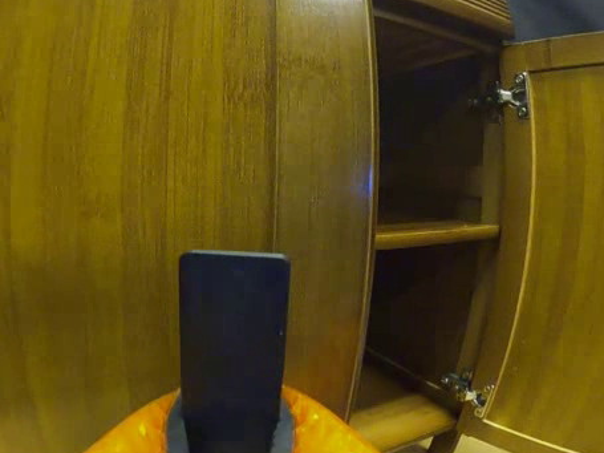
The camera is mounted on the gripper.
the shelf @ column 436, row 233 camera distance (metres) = 0.39
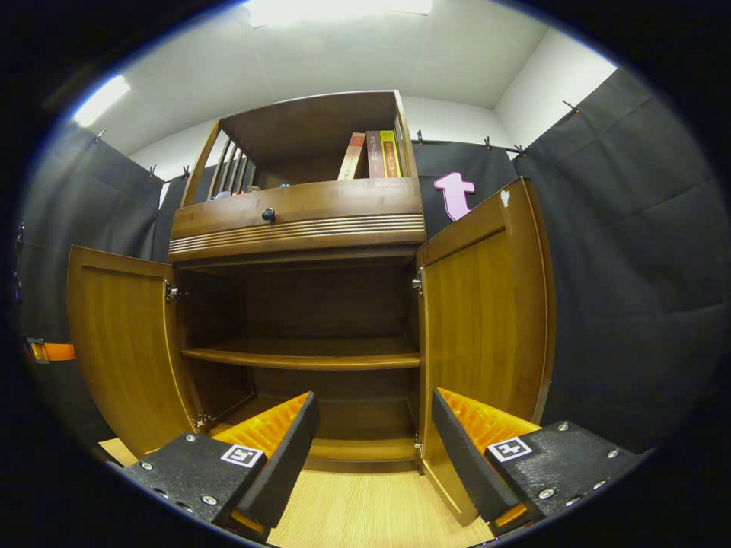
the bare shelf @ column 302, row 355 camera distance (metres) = 0.49
